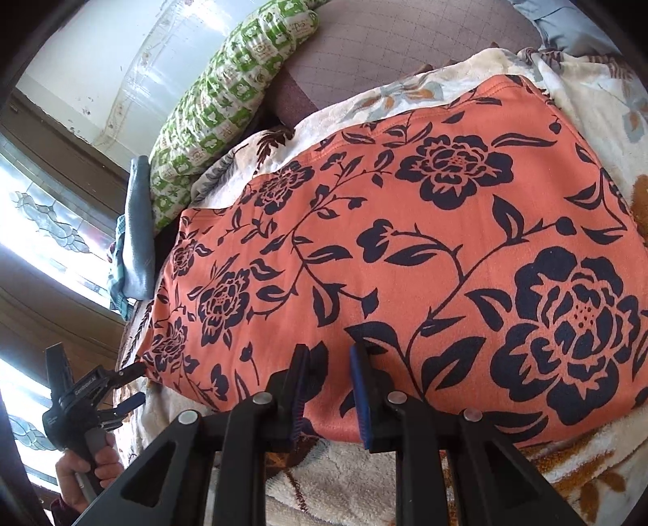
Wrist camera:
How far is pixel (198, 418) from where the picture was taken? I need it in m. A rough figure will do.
~0.06m
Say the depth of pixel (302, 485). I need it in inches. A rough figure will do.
~4in
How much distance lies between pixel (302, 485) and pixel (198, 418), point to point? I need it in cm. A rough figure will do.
~9cm
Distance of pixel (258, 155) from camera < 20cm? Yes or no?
no
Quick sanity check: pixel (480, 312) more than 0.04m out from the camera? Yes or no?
yes
